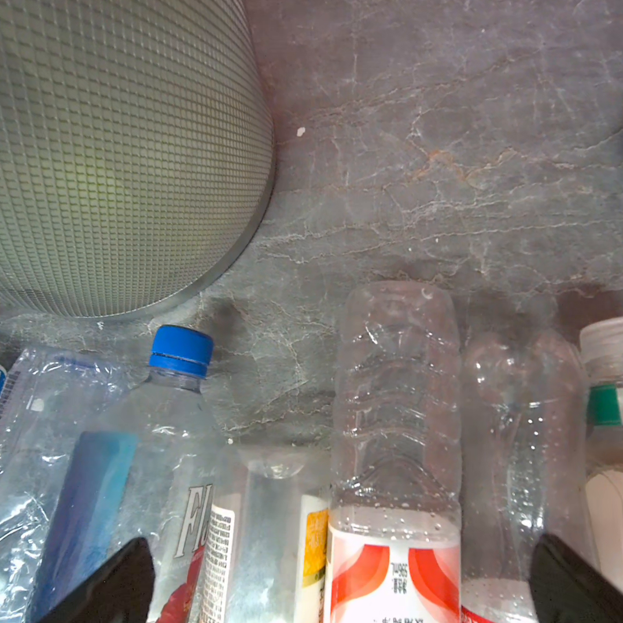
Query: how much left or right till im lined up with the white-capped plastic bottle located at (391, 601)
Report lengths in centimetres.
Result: right 2.1
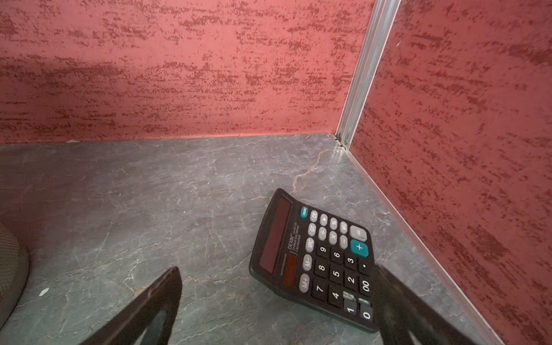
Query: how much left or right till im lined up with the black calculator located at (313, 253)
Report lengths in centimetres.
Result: right 4.7
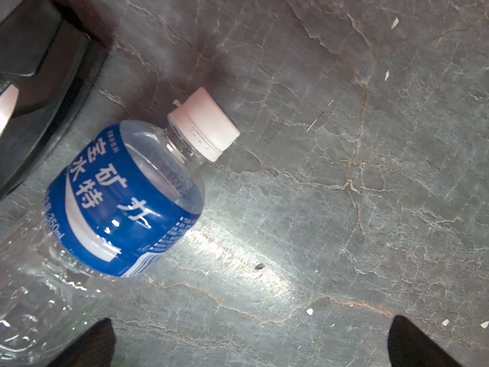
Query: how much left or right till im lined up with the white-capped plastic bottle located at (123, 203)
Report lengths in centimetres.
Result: left 5.3
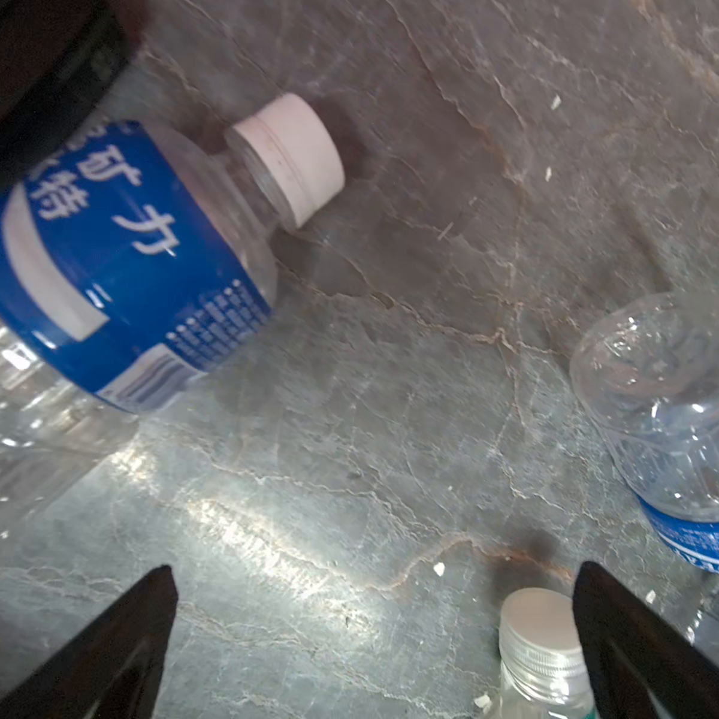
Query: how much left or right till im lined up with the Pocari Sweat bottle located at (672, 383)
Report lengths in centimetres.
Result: right 10.5
